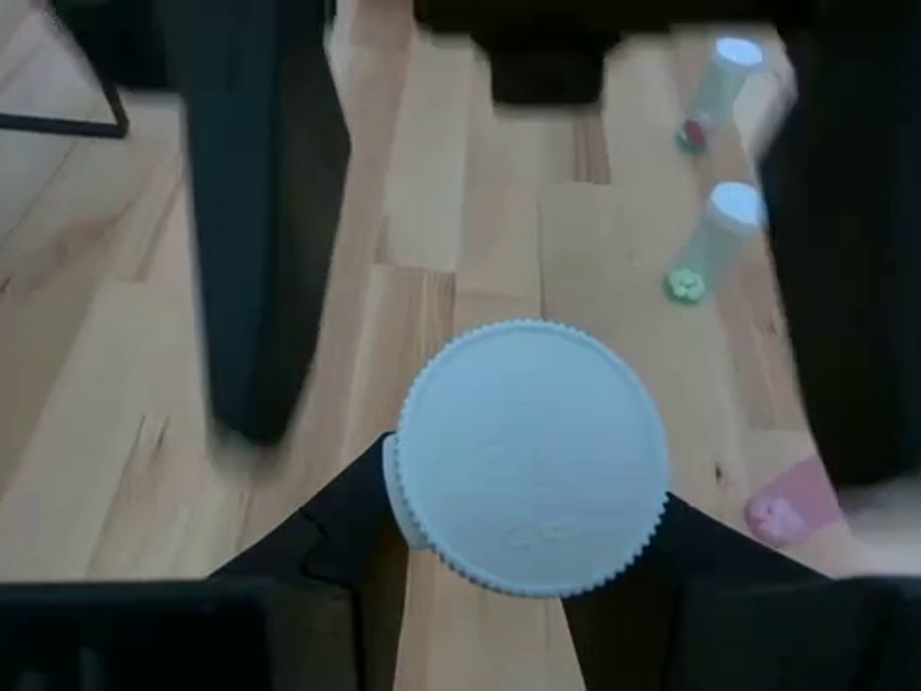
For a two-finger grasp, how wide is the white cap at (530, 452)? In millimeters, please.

28mm.

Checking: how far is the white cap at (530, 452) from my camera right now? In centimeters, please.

6.2cm.

